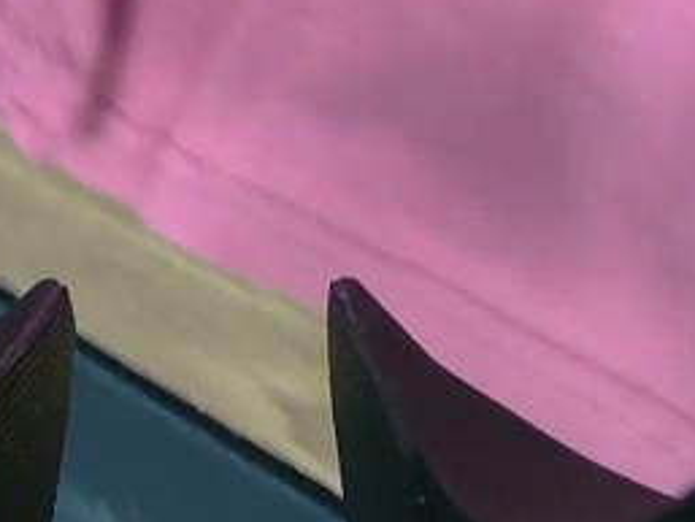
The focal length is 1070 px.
Looking through the camera, point (4, 187) is about 0.22 meters away.
Between point (636, 463) and point (325, 517), the one closer to the camera is point (636, 463).
The estimated depth of point (493, 155) from the camera is 0.18 meters.
